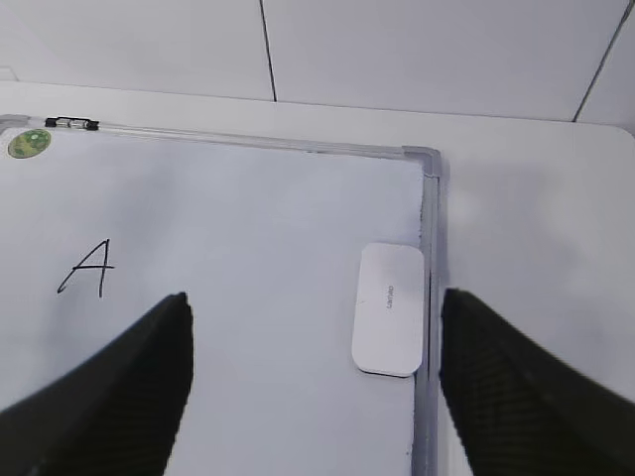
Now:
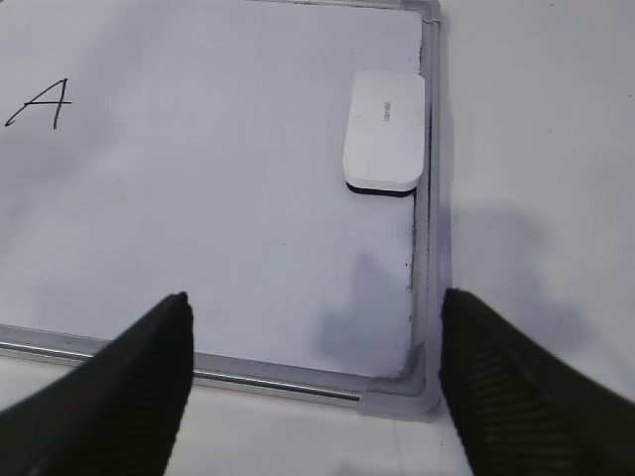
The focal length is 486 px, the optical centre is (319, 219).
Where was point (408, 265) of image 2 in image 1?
[409, 454]
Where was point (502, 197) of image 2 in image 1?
hidden
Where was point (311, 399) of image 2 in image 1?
out of view
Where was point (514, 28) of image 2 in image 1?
[507, 181]
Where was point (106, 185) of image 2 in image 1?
hidden
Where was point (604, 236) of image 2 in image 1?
hidden
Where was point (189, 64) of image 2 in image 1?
[216, 224]
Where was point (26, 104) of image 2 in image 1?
[74, 268]
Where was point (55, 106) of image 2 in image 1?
[99, 271]
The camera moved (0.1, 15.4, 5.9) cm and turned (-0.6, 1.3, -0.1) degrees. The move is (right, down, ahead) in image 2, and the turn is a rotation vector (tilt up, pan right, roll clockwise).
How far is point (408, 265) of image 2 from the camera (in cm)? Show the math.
Same point in image 1: (409, 454)
Lens distortion: small
With the camera's turn undone = (409, 454) rotated by (0.6, -1.3, 0.1) degrees = (397, 447)
Disparity in y = 447 - 265 = 182 px
Pixels from centre = 447 - 219 = 228 px
Depth = (focal length * move down - pixels from centre * move ahead) / disparity = (486 * 15.4 - 228 * 5.9) / 182 = (7484.4 - 1345.2) / 182 = 6139.2 / 182 = 33.7 cm
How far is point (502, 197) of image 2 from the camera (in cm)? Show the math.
Same point in image 1: hidden, so can't triangulate
Estimated depth ≈ 39.0 cm
